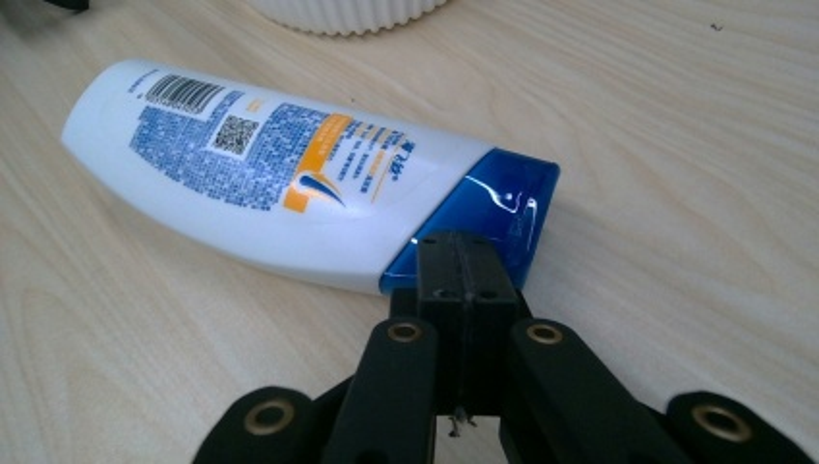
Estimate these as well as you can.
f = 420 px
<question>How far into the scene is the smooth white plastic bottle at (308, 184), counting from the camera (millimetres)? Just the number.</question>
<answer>121</answer>
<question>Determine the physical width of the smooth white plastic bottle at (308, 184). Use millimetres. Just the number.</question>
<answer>56</answer>
